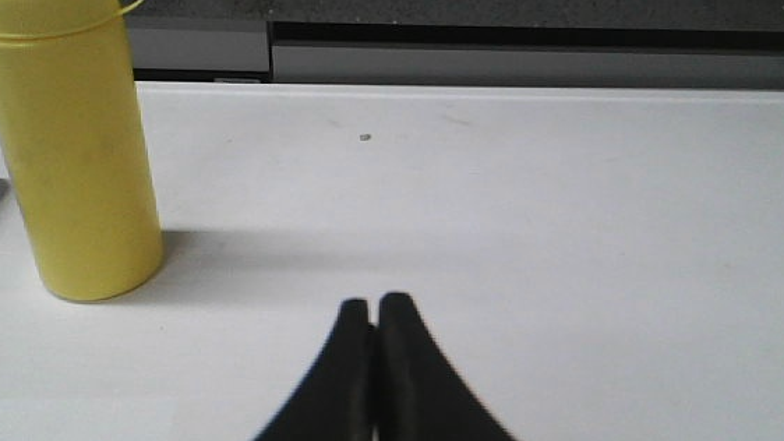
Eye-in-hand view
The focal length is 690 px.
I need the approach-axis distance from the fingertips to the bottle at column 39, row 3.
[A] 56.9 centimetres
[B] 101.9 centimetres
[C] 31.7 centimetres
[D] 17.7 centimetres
[D] 17.7 centimetres

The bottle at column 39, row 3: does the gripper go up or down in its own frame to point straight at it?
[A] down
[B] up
[B] up

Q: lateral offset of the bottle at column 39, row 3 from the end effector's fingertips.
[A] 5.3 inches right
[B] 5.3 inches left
[B] 5.3 inches left

